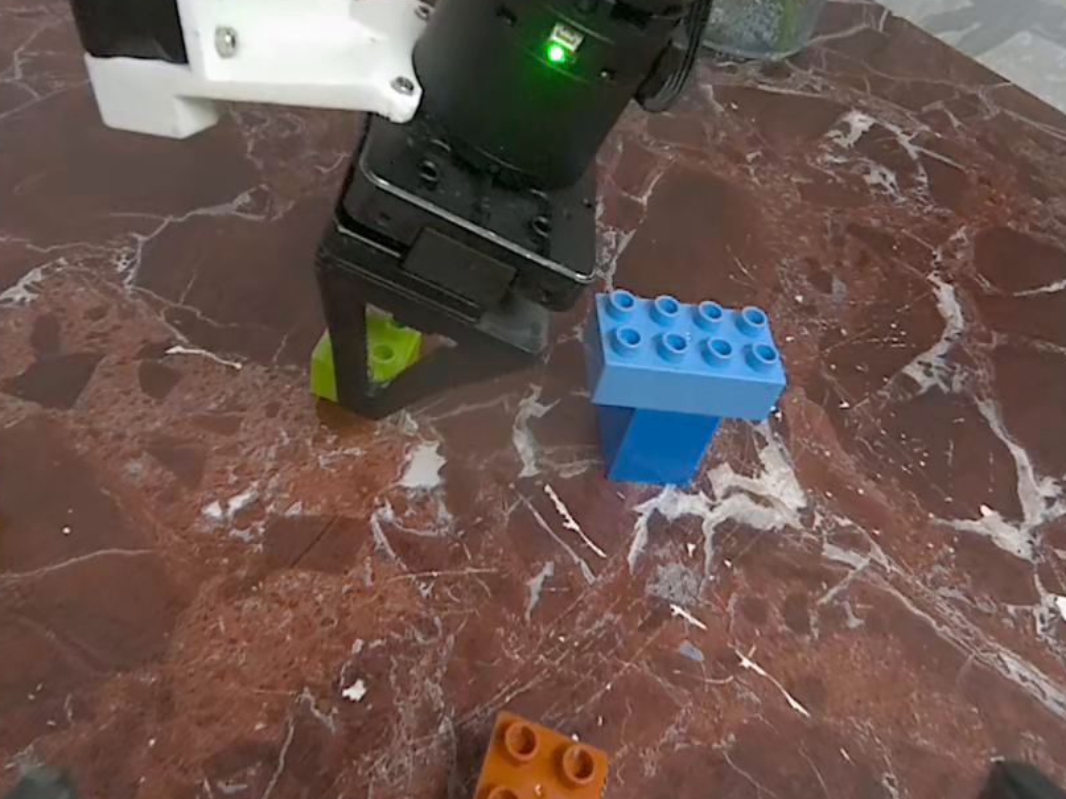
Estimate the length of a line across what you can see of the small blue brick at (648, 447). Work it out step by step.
Physical size ≈ 3.8 cm
Edges: (601, 443), (706, 452)
Size in pixels = sqrt((706 - 601)^2 + (452 - 443)^2) = 105 px
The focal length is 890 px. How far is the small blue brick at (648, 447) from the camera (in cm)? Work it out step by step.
Depth = focal length * physical size / size in pixels = 890 * 3.8 / 105 = 32.2 cm
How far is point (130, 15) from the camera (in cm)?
22.6
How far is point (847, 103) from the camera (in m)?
0.58
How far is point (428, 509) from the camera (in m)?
0.30
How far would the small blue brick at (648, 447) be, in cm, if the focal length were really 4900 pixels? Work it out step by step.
Depth = focal length * physical size / size in pixels = 4900 * 3.8 / 105 = 177.3 cm
